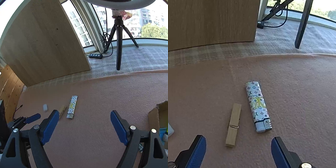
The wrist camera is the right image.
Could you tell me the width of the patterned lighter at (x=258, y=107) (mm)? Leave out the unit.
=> 23
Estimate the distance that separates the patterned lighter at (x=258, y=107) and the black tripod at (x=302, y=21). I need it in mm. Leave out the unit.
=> 258
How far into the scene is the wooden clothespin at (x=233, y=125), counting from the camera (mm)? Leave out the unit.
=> 180
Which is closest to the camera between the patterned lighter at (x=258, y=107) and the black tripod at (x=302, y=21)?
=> patterned lighter
